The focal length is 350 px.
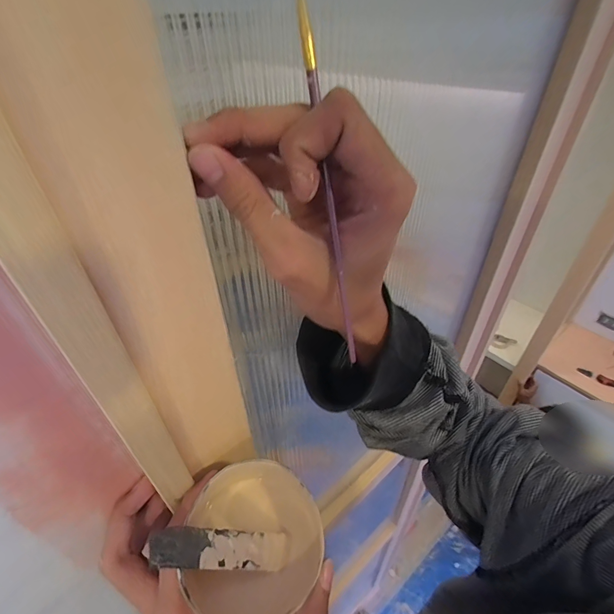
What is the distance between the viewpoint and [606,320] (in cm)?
219.0

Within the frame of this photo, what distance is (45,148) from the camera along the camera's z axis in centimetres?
11.0

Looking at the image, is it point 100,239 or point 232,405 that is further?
point 232,405

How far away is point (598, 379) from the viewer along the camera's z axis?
6.201 ft

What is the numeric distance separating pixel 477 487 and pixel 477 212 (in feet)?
1.099

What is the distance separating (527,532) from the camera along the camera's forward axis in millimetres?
265

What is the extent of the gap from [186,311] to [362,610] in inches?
82.96

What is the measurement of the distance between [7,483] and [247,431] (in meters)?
0.141

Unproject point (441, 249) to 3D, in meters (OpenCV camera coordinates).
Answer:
(0.205, -0.088, 0.540)

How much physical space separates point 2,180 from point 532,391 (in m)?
2.336

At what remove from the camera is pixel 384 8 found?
2.241 ft

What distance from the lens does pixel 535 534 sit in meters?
0.261

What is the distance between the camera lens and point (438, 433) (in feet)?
0.993

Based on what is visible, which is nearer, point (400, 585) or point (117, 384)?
point (117, 384)

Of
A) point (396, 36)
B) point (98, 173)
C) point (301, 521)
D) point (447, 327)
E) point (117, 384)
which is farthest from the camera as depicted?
point (396, 36)

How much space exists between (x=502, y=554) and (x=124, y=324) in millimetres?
328

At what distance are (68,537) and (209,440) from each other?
0.317 ft

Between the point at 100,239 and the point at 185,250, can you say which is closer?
the point at 100,239

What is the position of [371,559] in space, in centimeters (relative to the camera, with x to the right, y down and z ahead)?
(31.9, 125.1, 175.2)

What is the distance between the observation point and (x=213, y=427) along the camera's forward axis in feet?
0.806

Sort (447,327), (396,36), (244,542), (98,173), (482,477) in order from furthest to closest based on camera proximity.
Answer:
(396,36) → (447,327) → (482,477) → (244,542) → (98,173)

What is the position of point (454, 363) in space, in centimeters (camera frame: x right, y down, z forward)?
(12.4, 4.7, 29.7)

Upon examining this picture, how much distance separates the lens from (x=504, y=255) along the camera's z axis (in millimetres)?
477
